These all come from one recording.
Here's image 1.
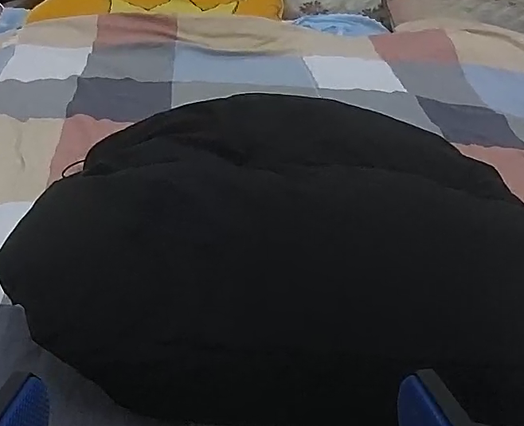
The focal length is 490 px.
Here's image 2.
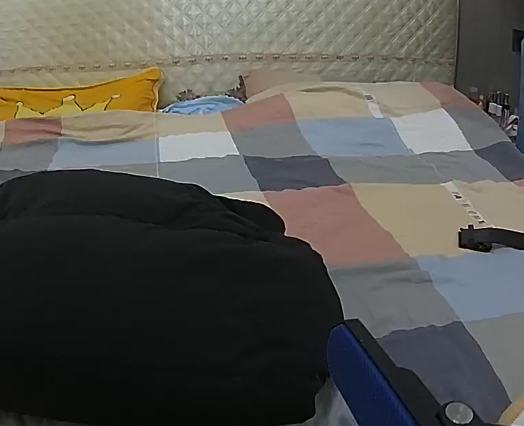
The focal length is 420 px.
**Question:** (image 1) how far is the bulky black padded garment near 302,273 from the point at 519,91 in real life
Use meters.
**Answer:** 0.910 m

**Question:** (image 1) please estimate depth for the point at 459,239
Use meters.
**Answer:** 0.337 m

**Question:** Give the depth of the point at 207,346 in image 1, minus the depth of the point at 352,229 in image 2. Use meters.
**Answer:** -0.412 m

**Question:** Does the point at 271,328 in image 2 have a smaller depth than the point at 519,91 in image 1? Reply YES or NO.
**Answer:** YES

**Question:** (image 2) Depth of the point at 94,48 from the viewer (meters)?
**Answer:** 1.251 m

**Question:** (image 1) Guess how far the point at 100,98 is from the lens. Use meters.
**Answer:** 0.787 m

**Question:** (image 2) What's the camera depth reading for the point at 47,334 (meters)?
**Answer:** 0.296 m

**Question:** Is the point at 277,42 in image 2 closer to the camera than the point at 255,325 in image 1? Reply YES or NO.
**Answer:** NO

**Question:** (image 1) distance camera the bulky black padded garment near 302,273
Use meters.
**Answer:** 0.308 m

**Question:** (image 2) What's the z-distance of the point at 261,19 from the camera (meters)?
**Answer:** 1.267 m

